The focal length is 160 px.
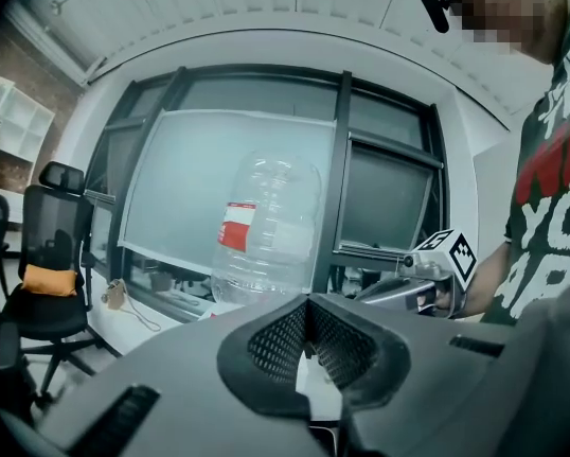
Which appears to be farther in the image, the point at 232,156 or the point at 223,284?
the point at 232,156

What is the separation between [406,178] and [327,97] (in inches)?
38.04

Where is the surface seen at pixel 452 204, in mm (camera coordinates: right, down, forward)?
(1254, -167, 820)

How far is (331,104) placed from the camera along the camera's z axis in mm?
1089

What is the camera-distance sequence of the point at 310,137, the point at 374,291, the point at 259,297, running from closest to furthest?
1. the point at 374,291
2. the point at 259,297
3. the point at 310,137

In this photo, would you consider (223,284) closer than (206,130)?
Yes

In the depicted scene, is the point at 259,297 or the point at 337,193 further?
the point at 337,193

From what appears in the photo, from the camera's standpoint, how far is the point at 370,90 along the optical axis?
103.2cm

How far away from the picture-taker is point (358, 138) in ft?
3.01

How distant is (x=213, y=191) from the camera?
107.2cm

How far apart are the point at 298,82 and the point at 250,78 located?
469 millimetres

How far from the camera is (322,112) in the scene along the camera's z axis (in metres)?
1.09

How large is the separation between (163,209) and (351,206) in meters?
1.40

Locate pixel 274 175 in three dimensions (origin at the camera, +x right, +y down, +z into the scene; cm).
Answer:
(-2.4, -12.1, 35.6)

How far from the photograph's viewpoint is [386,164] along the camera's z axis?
1034 mm

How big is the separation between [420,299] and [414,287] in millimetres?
16

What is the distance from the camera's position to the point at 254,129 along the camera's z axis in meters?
1.07

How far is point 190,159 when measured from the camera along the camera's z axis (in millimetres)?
1101

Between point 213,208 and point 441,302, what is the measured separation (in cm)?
118.0

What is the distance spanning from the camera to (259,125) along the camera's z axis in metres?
1.07

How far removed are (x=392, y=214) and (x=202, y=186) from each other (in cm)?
140.3

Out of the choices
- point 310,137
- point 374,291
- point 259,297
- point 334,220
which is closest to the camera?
point 374,291

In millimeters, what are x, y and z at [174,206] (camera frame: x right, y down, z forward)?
(-836, -156, 1094)
